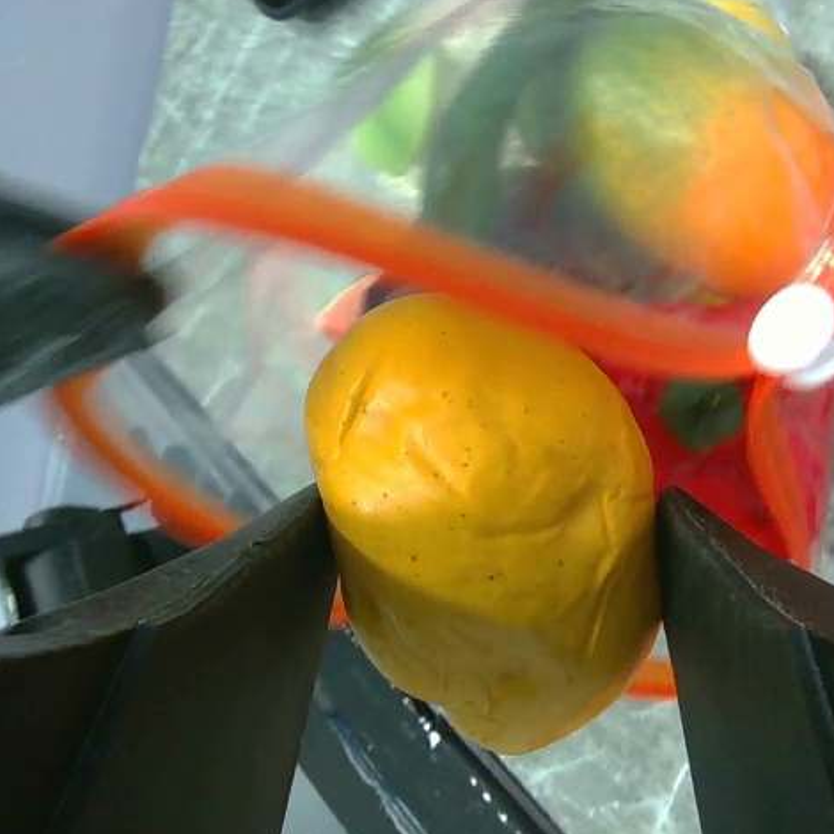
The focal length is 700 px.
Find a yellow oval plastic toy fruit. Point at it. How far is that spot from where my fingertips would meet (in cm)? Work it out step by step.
Where the fingertips would meet: pixel (496, 500), depth ≈ 14.9 cm
Yellow oval plastic toy fruit: pixel (481, 456), depth ≈ 11.3 cm
Forward = object depth - fingertip depth = 11.3 - 14.9 = -3.6 cm
Right of the fingertips ≈ -0.1 cm
Down from the fingertips ≈ -1.1 cm
Total distance = √(forward² + right² + down²) = √((-3.6)² + (-0.1)² + (-1.1)²) = 3.8 cm
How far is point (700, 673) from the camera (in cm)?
10.7
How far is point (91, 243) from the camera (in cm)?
9.5
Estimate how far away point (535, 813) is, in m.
0.370
